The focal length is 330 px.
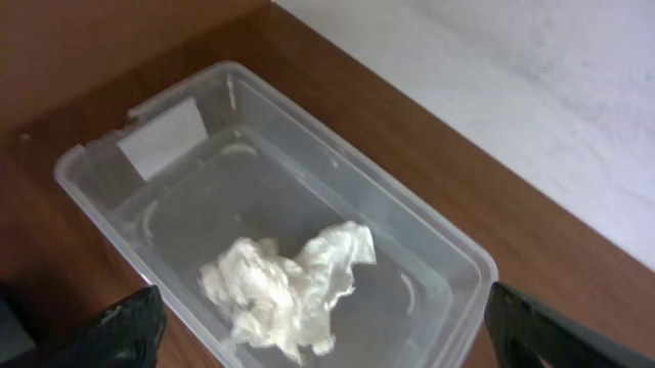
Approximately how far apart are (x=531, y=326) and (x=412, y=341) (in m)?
0.27

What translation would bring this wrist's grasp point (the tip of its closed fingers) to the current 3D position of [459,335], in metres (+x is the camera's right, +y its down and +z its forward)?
(0.093, 0.074, 0.140)

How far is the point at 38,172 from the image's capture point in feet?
1.18

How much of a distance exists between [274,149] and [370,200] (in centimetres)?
14.1

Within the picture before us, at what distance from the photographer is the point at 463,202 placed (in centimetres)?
41.1

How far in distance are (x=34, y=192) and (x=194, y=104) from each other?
0.657 ft

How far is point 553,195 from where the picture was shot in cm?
42.3

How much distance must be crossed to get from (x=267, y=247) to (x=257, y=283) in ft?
0.13

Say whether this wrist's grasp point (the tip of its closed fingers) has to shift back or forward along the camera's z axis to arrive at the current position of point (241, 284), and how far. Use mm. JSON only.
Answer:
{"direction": "forward", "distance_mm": 201}

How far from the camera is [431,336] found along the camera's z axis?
1.061 ft

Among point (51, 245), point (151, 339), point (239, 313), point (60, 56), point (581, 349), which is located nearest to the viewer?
point (581, 349)

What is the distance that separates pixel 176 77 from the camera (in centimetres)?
45.1

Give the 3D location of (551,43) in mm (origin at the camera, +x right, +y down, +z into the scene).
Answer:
(217, -138, 321)

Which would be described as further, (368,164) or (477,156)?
(477,156)

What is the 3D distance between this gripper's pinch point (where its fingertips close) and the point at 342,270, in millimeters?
230

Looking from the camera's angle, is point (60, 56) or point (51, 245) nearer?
point (51, 245)

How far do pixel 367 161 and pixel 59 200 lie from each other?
326 mm

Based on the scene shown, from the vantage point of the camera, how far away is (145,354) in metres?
0.09

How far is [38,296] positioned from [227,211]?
18.4 cm

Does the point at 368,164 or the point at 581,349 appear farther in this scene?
the point at 368,164

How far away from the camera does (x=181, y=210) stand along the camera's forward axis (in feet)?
1.17

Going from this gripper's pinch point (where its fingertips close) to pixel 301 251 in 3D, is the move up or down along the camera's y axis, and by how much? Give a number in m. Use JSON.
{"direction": "down", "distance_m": 0.031}

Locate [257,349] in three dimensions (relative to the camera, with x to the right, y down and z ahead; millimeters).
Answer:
(-65, 148, 297)

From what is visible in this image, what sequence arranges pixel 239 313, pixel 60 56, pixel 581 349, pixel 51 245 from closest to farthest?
1. pixel 581 349
2. pixel 239 313
3. pixel 51 245
4. pixel 60 56

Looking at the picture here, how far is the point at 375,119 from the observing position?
1.508 ft

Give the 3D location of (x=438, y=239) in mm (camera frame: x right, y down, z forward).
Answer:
(94, 47, 286)

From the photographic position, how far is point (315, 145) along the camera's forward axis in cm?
32.3
